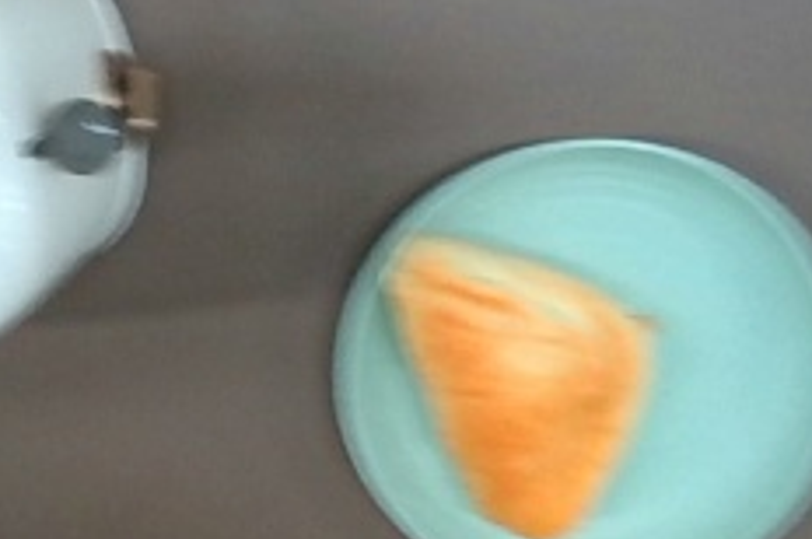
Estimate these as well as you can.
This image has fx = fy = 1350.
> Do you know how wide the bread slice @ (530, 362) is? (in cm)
About 10.3cm, judging by the image.
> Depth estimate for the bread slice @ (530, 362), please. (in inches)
20.7in from the camera.
